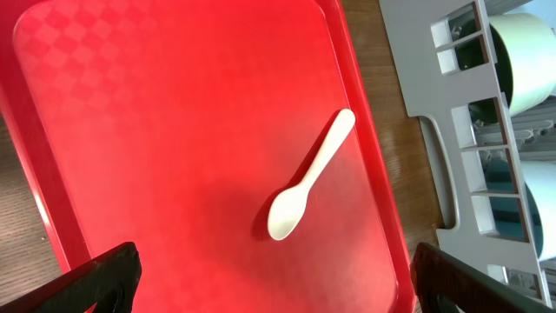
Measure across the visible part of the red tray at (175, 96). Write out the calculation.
Real size ~ 30.9 cm
Edge pixels: (19, 156), (380, 156)
Size in the image = 380 - 19 = 361 px
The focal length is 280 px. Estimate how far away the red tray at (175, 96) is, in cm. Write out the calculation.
Depth = focal length * real size / size in the image = 280 * 30.9 / 361 = 24.0 cm
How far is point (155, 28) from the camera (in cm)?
23.1
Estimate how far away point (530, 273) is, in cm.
29.0
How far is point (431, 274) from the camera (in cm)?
8.4
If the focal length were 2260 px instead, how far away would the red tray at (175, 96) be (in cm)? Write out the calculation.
Depth = focal length * real size / size in the image = 2260 * 30.9 / 361 = 193.4 cm
